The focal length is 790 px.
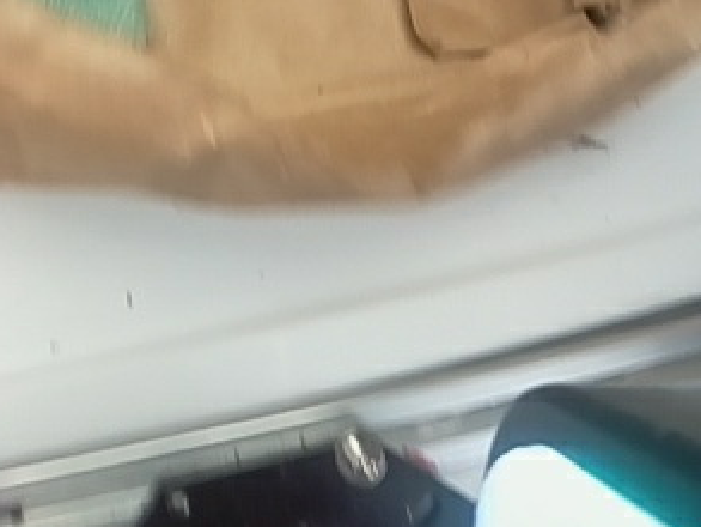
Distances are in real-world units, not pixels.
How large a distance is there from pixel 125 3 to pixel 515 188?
14.5cm

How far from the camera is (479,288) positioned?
28.0 centimetres

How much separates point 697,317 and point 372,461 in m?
0.13

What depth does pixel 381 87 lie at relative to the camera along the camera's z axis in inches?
10.27

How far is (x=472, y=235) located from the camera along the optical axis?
0.28 m

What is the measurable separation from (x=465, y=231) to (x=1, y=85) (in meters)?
0.18

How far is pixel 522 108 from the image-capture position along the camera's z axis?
5.40 inches

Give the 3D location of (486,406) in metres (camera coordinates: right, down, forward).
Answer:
(0.045, 0.047, 0.283)

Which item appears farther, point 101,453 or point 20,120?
point 101,453

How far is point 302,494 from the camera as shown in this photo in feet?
0.85

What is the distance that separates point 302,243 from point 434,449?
81 mm

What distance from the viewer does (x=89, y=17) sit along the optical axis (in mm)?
202

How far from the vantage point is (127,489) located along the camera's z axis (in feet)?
0.83

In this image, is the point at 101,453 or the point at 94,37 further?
the point at 101,453

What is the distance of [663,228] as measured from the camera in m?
0.30

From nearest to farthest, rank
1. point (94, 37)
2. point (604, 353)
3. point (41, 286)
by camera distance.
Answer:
1. point (94, 37)
2. point (41, 286)
3. point (604, 353)

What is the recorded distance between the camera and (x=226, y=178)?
0.446 feet

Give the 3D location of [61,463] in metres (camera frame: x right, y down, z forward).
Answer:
(-0.091, 0.066, 0.247)

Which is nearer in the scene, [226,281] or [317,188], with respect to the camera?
[317,188]

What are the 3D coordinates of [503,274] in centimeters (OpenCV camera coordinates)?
(5.1, 0.3, 28.2)

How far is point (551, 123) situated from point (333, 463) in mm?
155

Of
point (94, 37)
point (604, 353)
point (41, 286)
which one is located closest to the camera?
point (94, 37)

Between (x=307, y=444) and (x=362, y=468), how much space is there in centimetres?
1.8
